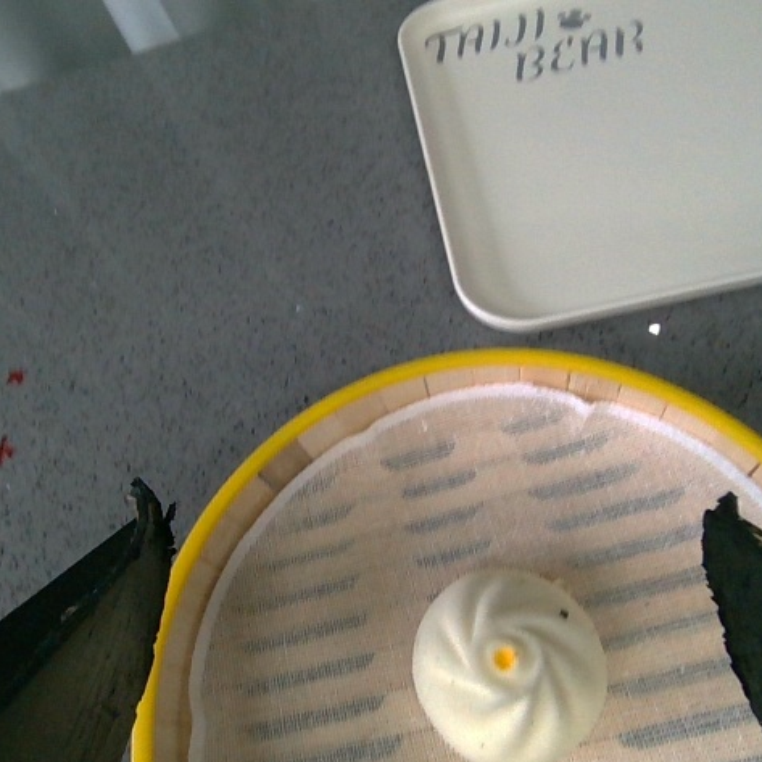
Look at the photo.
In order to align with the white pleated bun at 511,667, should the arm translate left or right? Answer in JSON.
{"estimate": "right"}
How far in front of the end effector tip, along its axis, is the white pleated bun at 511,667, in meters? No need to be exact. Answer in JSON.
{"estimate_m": 0.04}
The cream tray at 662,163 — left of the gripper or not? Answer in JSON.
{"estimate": false}
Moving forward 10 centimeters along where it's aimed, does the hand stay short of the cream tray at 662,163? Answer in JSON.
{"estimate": true}
